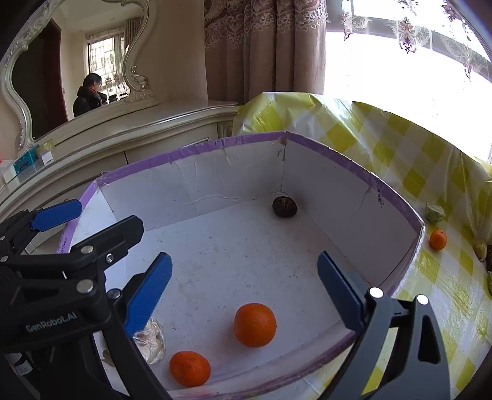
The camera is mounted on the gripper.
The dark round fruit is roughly 0.041 m across.
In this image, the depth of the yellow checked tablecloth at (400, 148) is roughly 0.349 m.
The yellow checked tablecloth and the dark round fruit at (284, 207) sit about 0.368 m from each other.
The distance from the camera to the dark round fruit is 0.295 m.
